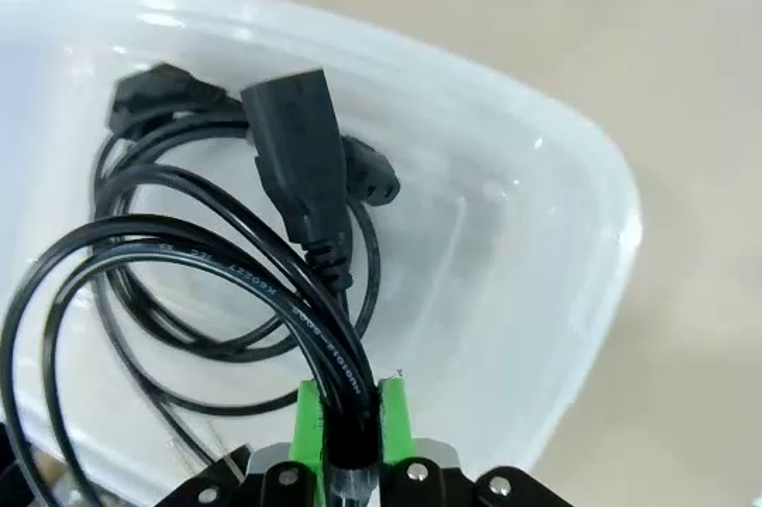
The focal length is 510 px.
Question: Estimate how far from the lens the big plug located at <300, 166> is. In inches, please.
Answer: 4.8 inches.

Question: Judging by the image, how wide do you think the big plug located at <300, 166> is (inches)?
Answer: 0.8 inches.

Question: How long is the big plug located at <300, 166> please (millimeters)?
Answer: 59 millimeters.

